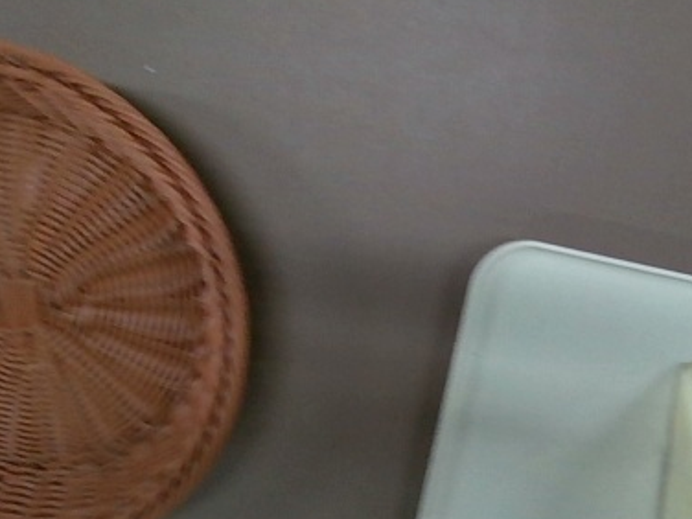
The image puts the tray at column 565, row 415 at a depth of 16.8 inches.
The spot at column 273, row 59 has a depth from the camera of 16.8 inches.
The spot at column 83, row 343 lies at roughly 18.0 inches from the camera.
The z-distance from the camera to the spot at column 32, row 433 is 18.6 inches.
